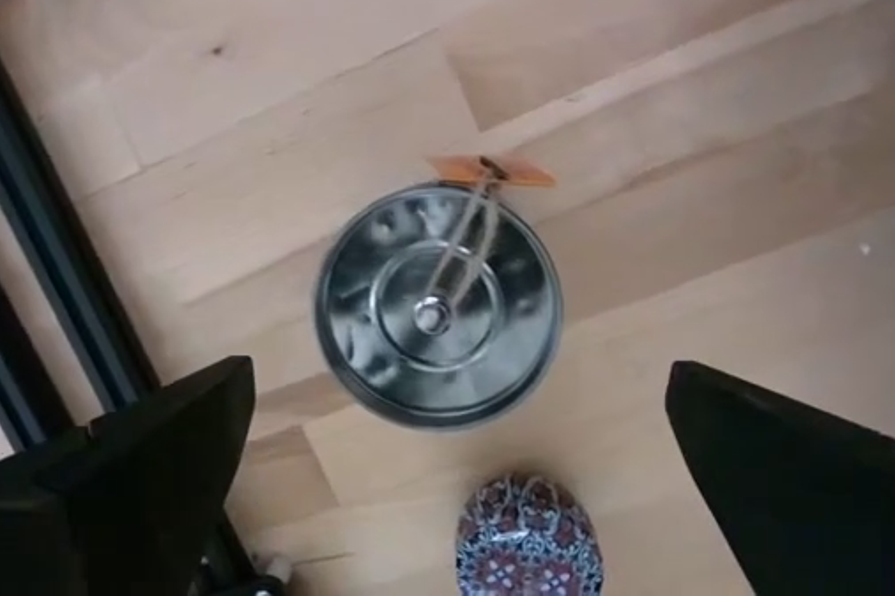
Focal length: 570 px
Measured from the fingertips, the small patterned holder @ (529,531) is 160mm away.
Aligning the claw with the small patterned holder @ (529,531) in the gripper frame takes 42mm right and 123mm down.
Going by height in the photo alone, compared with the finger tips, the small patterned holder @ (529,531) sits lower.
